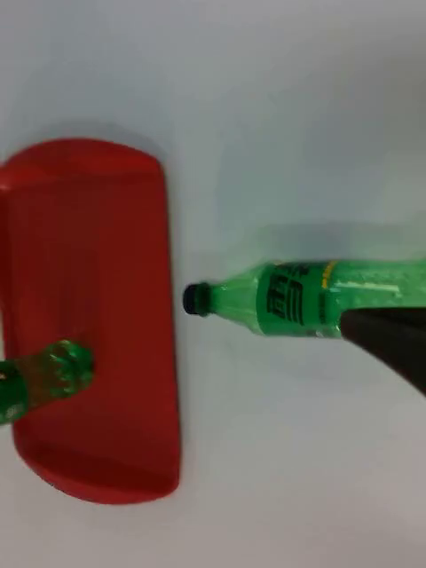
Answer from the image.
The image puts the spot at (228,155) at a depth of 18.9 inches.
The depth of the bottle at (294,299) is 15.9 inches.
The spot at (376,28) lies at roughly 15.8 inches from the camera.
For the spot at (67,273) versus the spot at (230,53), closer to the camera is the spot at (230,53).
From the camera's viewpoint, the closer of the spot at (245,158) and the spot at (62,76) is the spot at (245,158).
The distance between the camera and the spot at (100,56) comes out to 21.3 inches.
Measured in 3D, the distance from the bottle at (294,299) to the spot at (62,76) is 14.3 inches.
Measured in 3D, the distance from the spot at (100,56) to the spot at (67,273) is 9.1 inches.
